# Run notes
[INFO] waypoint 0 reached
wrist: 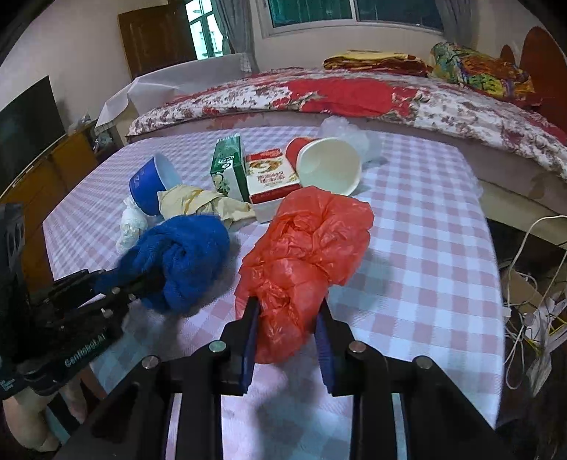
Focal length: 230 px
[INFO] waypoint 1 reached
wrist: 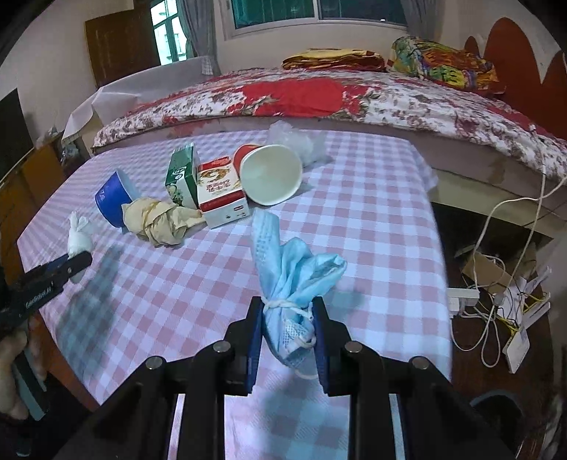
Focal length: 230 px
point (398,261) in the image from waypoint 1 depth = 17.9 centimetres.
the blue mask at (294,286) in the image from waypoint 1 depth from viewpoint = 10.7 centimetres.
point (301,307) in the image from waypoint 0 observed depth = 9.6 centimetres.
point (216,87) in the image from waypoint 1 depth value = 59.8 centimetres.
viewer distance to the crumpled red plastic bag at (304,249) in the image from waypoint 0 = 10.7 centimetres.
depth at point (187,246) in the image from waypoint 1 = 23.2 centimetres.
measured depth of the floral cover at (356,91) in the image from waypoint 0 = 40.3 centimetres.
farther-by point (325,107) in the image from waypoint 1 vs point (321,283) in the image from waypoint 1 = 30.7 centimetres.
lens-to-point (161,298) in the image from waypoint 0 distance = 15.4 centimetres.
